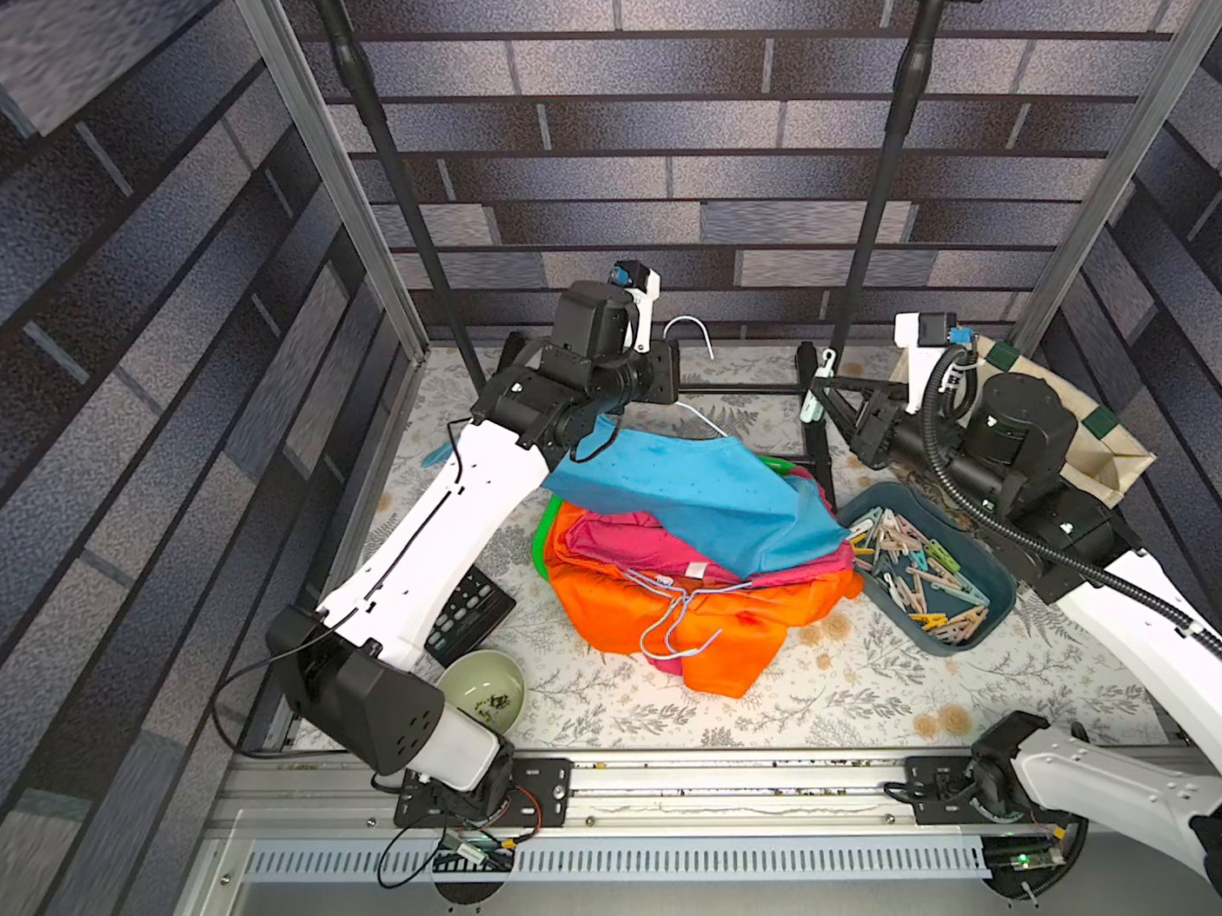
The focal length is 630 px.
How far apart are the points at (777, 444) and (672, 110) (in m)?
0.556
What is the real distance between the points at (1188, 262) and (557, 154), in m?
0.909
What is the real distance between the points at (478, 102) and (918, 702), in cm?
102.9
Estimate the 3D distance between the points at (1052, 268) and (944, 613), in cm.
65.1
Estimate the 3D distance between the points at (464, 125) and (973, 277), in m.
0.907
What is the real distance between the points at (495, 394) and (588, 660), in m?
0.496
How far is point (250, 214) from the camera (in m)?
0.799
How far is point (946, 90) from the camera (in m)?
0.908
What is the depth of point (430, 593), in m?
0.445
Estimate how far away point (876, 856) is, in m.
0.721
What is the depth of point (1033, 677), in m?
0.846
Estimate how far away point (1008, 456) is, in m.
0.495
